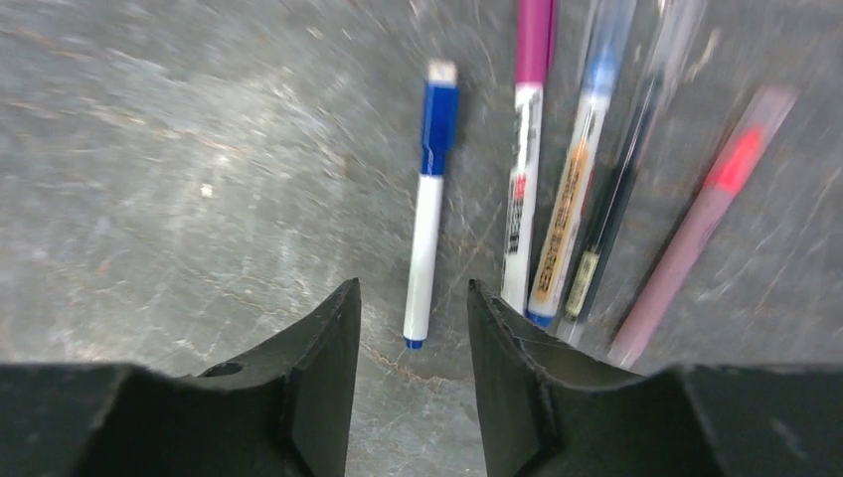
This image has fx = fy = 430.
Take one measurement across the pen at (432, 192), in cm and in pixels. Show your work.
Actual size ≈ 11.3 cm
Endpoints: (418, 347), (445, 61)
Apparent size = sqrt((445 - 418)^2 + (347 - 61)^2) = 287 px
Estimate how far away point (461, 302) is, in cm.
18.2
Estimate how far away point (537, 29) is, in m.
0.151
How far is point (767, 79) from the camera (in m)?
0.162
